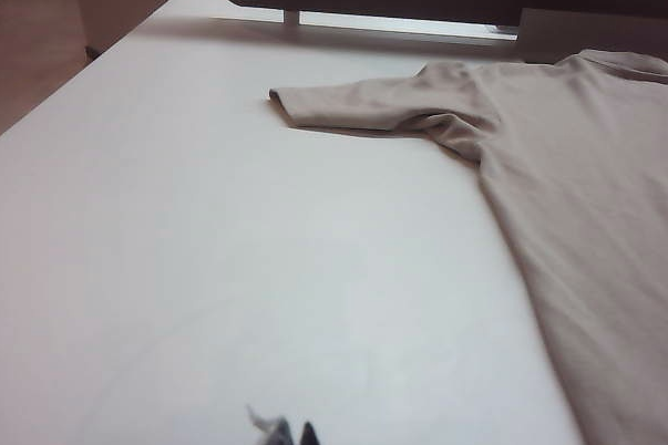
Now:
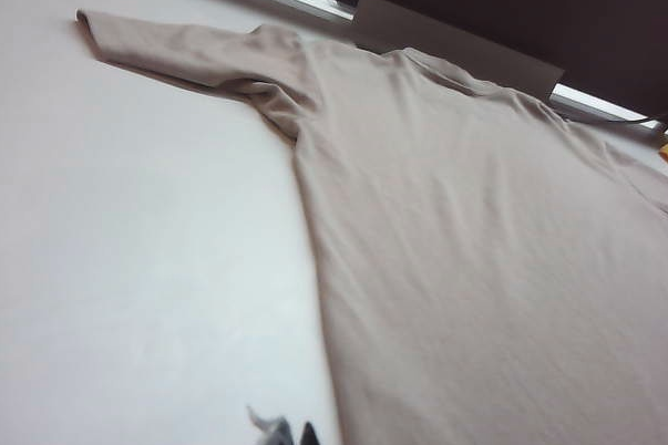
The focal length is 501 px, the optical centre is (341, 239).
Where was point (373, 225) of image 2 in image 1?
[584, 235]
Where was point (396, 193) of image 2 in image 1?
[603, 198]
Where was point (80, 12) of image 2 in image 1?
[272, 91]
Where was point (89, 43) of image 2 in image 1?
[281, 115]
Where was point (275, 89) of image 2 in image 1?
[450, 118]
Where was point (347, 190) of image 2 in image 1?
[545, 203]
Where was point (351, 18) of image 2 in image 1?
[514, 38]
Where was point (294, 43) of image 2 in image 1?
[461, 73]
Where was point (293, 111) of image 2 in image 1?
[471, 135]
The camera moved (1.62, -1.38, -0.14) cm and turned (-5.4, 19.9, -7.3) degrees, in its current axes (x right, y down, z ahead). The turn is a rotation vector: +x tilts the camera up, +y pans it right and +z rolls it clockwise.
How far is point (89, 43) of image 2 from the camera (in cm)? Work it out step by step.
In image 1: (281, 115)
Lens distortion: small
Corrected for the turn = (281, 115) rotated by (5.4, -19.9, 7.3) degrees = (107, 27)
Disparity in x = 107 - 89 = 18 px
Pixels from centre = 107 - 341 = -234 px
Depth = (focal length * move right - pixels from centre * move ahead) / disparity = (501 * 1.62 - (-234) * (-0.14)) / 18 = (811.62 - 32.76) / 18 = 778.86 / 18 = 43.3 cm
